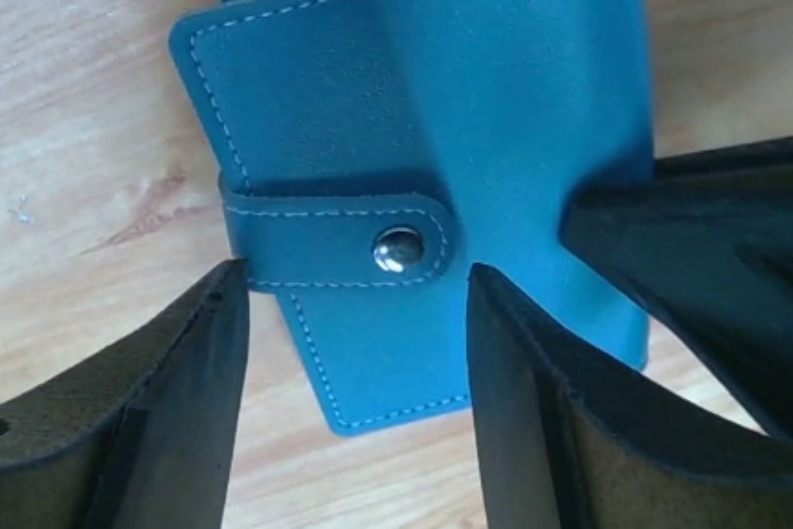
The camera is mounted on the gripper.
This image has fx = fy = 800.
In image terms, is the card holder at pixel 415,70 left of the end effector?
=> nope
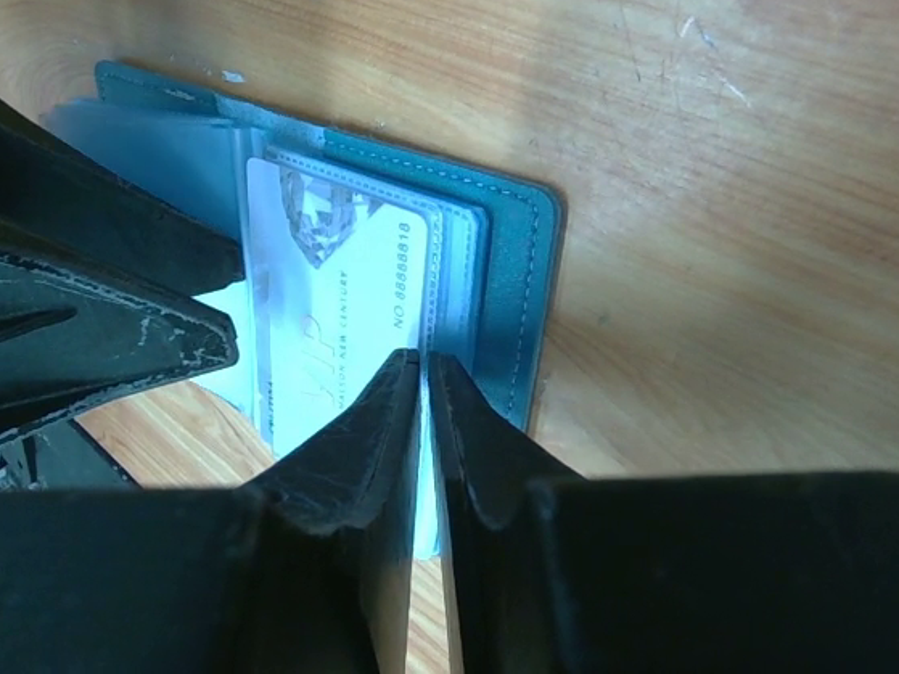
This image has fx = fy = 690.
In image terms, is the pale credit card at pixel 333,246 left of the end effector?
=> yep
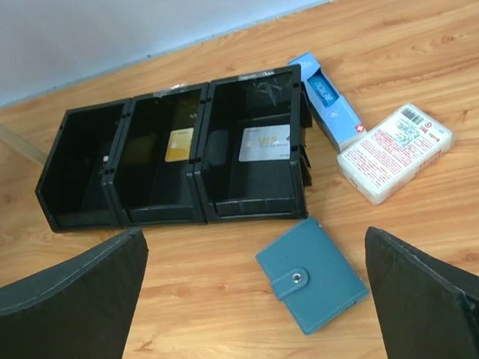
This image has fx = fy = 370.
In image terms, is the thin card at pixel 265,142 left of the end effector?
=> nope
